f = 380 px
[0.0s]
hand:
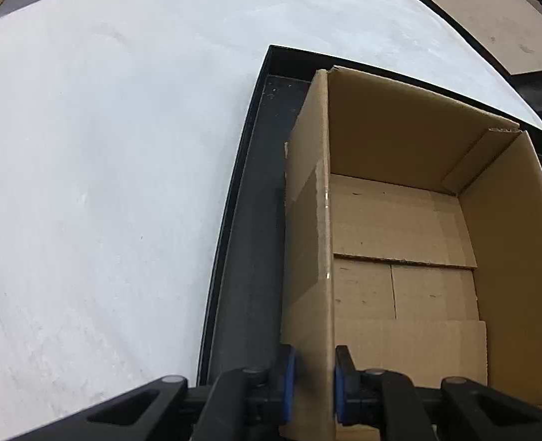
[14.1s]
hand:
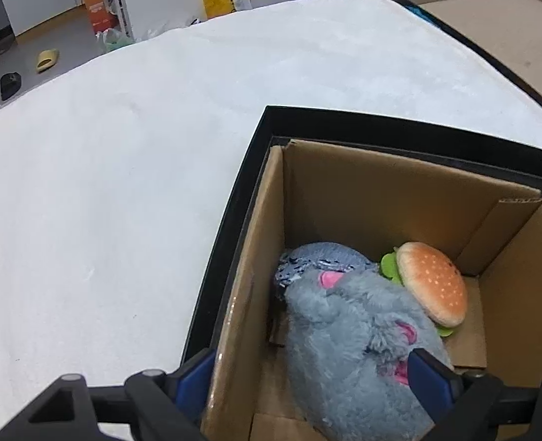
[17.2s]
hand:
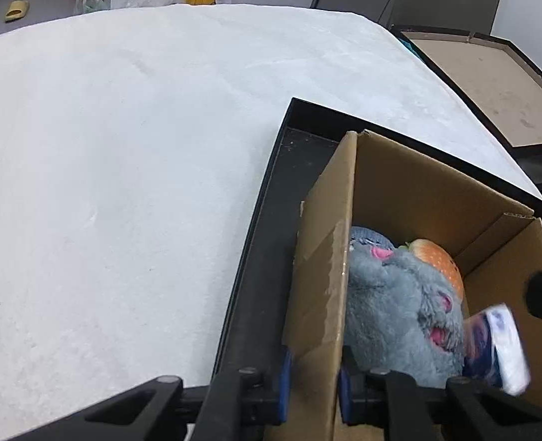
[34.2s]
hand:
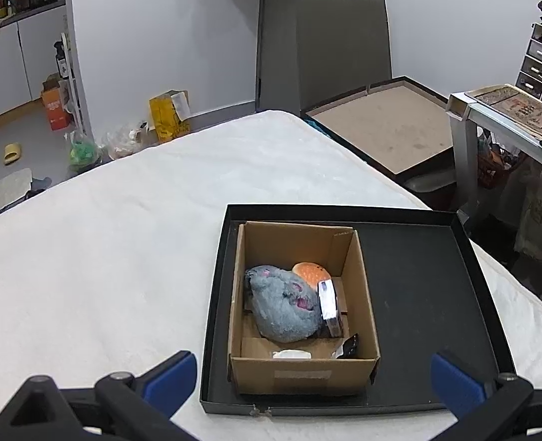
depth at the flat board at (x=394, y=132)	87 cm.
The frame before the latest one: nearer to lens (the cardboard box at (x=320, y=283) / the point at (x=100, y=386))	The cardboard box at (x=320, y=283).
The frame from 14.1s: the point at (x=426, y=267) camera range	19 cm.
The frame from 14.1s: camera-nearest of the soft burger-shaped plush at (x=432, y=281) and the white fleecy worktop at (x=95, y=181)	The soft burger-shaped plush.
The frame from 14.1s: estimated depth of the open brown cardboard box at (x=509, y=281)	18 cm.
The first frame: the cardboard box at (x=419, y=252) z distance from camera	23 cm.
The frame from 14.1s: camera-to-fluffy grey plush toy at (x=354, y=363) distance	14 cm.
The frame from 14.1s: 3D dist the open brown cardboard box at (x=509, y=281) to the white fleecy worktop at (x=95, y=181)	35 cm.
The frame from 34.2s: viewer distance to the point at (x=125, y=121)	158 cm.
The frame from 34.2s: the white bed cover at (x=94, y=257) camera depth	57 cm.
